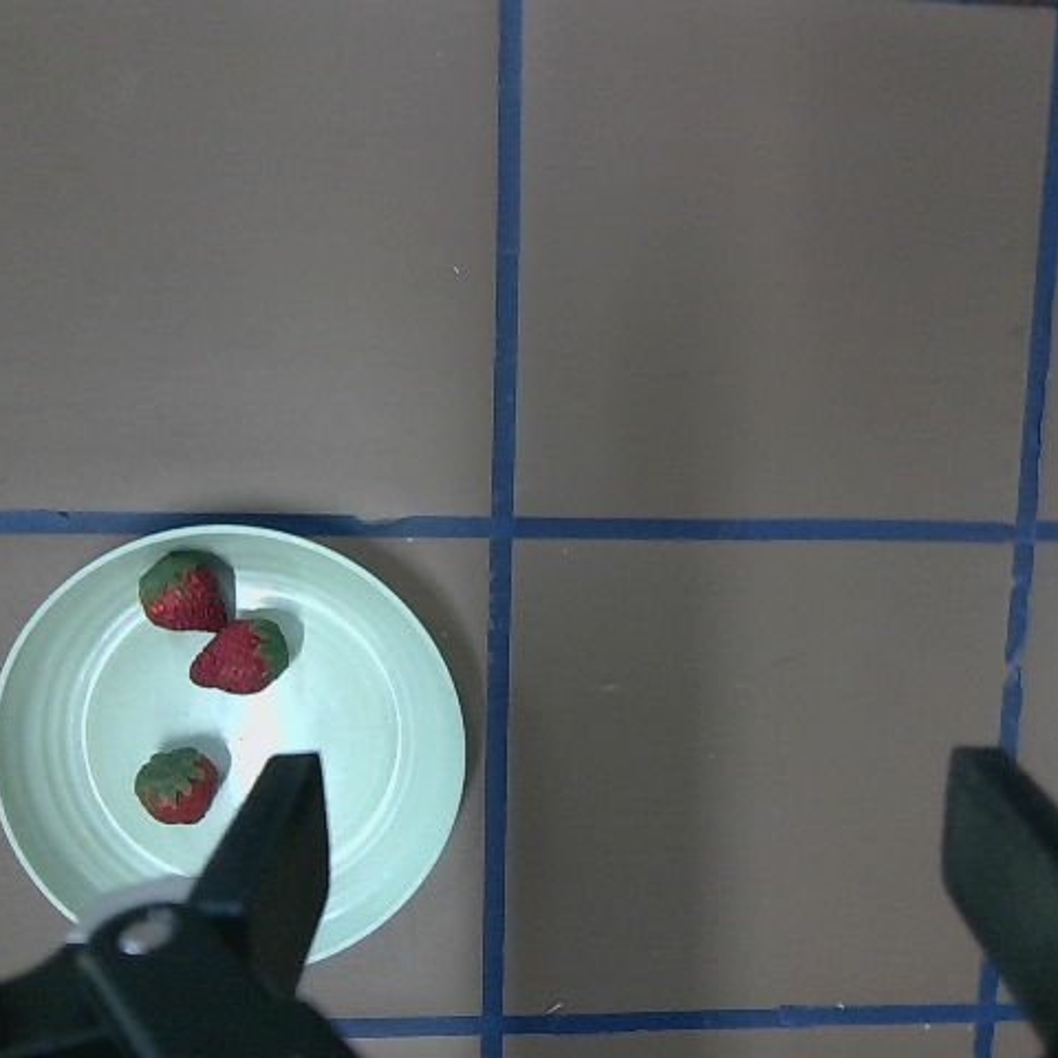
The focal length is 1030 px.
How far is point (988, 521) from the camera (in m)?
0.47
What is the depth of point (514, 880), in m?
0.48
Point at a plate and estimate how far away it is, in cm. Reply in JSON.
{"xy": [93, 695], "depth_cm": 44.8}
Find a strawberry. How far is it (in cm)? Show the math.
Location: (245, 655)
Endpoints: (215, 687), (276, 626)
Span in pixels = √((276 − 215)² + (687 − 626)²) = 86 px
Actual span ≈ 3.4 cm
Distance from the camera = focal length × actual span ÷ span in pixels = 1030 × 3.4 ÷ 86 = 40.7 cm
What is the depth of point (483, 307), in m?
0.45
